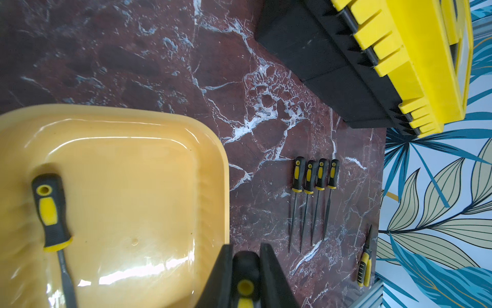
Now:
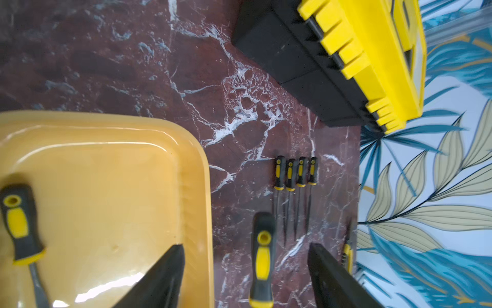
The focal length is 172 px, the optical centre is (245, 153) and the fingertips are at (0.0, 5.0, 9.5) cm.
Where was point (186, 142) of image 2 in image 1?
[206, 139]
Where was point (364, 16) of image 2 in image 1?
[407, 6]
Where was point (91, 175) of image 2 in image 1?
[115, 168]
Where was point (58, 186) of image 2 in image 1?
[85, 178]
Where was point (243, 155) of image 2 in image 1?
[261, 155]
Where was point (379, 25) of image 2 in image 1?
[424, 15]
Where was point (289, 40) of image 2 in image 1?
[317, 34]
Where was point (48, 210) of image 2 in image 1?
[75, 200]
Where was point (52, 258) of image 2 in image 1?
[78, 247]
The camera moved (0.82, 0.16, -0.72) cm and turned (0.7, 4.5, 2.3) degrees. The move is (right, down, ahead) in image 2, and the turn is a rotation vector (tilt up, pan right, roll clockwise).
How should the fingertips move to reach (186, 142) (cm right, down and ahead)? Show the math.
Match in image 1: (206, 139)
Lens distortion: small
Corrected for the turn = (206, 139) rotated by (-0.7, -4.5, -2.3) degrees = (191, 143)
Parallax in x = 191 - 186 = 5 px, too small to triangulate
Depth by eye ≈ 17.5 cm
Right of the camera = (x - centre x) × depth / focal length = (186 - 245) × 17.5 / 172 = -6.0 cm
Down from the camera = (y - centre y) × depth / focal length = (142 - 153) × 17.5 / 172 = -1.1 cm
Offset = (right, down, depth) - fingertips = (-6.0, -1.1, 17.5) - (0.0, 5.0, 9.5) = (-6.0, -6.1, 8.0) cm
Between the fingers? no
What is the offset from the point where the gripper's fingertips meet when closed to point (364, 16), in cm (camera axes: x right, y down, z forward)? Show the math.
Match in image 1: (407, 6)
Lens distortion: small, but non-square pixels can throw off triangulation
Depth by eye ≈ 17.8 cm
Right of the camera ≈ 12.3 cm
Down from the camera ≈ -13.2 cm
Offset = (right, down, depth) - fingertips = (12.3, -13.2, 17.8) - (0.0, 5.0, 9.5) = (12.3, -18.2, 8.3) cm
Between the fingers? no
